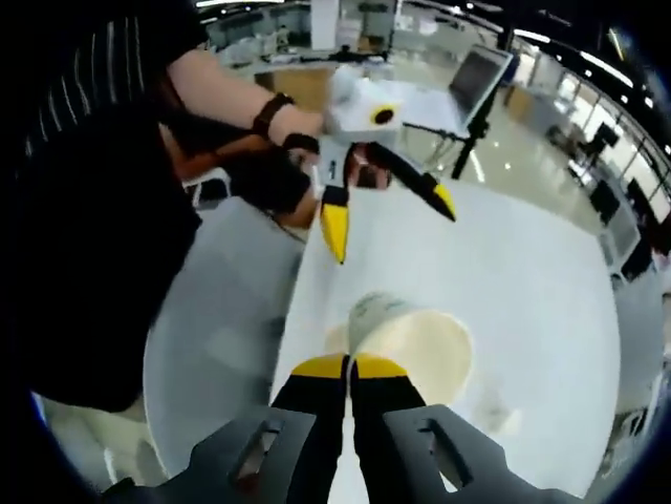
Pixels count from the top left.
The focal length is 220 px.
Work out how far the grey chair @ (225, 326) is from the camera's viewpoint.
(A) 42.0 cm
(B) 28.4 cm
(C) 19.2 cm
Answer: (B) 28.4 cm
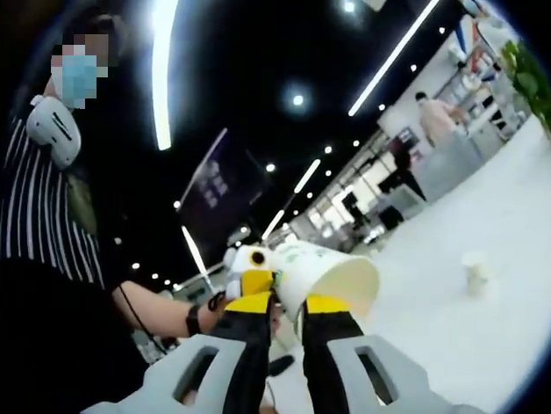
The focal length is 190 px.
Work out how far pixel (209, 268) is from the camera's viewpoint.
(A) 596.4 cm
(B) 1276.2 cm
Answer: (A) 596.4 cm
